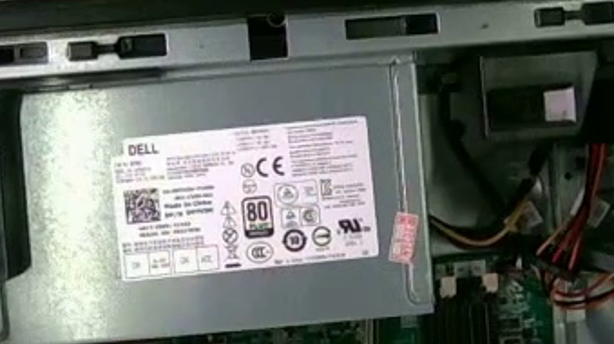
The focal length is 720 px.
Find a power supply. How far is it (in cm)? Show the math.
Position in the image: (229, 200)
Opposite edges: (27, 219), (420, 185)
Size in pixels = √((420 − 27)² + (219 − 185)²) = 394 px
Physical size ≈ 11.8 cm
Depth = focal length × physical size ÷ size in pixels = 720 × 11.8 ÷ 394 = 21.6 cm
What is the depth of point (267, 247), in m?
0.216
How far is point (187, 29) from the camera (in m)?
0.205
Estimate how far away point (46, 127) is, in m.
0.213
